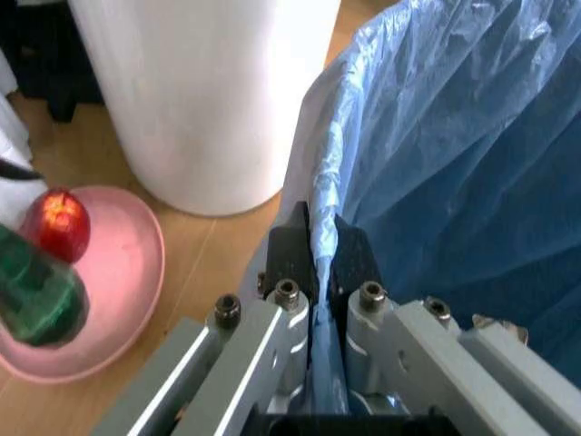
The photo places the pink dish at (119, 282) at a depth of 0.41m.
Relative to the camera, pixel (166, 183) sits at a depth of 0.44m.
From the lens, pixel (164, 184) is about 0.44m away.
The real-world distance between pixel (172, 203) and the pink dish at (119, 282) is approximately 0.12m.
